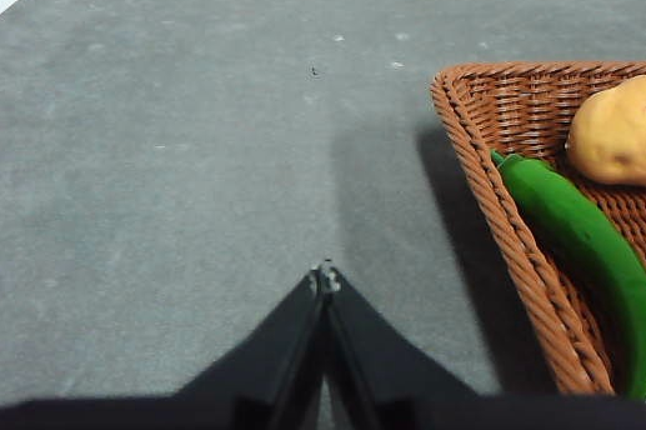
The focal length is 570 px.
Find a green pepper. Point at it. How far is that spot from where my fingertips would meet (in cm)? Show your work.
Where the fingertips would meet: pixel (324, 286), depth ≈ 13.3 cm
Green pepper: pixel (590, 260), depth ≈ 25.8 cm
Ahead = object depth − fingertip depth = 25.8 − 13.3 = 12.5 cm
Right of the fingertips ≈ 12.0 cm
Down from the fingertips ≈ 1.3 cm
Straight-line distance = √(ahead² + right² + down²) = √(12.5² + 12.0² + 1.3²) = 17.4 cm
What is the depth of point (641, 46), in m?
0.55
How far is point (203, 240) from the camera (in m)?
0.32
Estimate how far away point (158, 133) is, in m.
0.41
